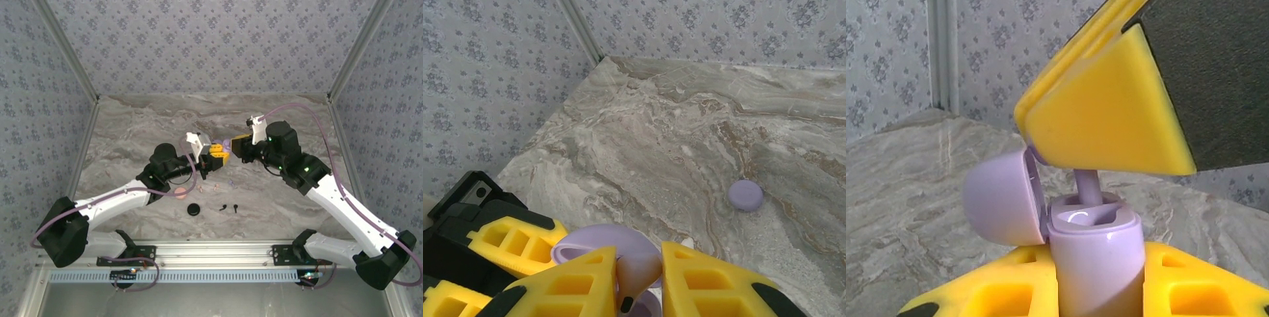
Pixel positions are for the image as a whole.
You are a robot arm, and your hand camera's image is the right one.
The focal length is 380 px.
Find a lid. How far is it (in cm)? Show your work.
Pixel: (1001, 200)
Opposite edges: (992, 158), (1014, 245)
Apparent span = sqrt((1014 - 992)^2 + (245 - 158)^2) = 90 px
Real span: about 1.9 cm
Depth = focal length * real span / apparent span = 380 * 1.9 / 90 = 8.0 cm
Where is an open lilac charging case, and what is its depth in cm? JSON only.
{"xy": [1095, 263], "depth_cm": 7.3}
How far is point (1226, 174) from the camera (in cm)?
68.8
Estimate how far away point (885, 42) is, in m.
0.670
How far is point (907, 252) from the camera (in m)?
0.440
